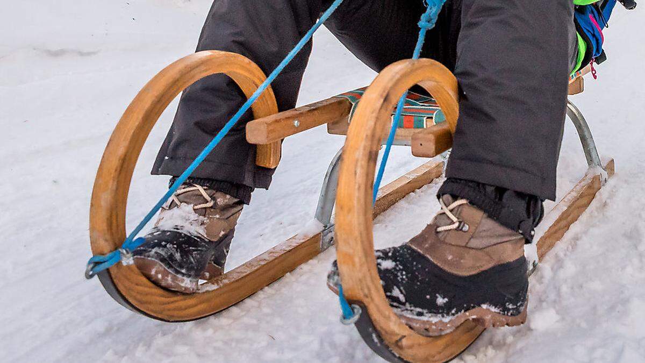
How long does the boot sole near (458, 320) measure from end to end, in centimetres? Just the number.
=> 28
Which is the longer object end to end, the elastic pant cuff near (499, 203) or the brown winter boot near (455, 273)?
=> brown winter boot
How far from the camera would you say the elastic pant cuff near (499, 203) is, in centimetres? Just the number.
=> 124
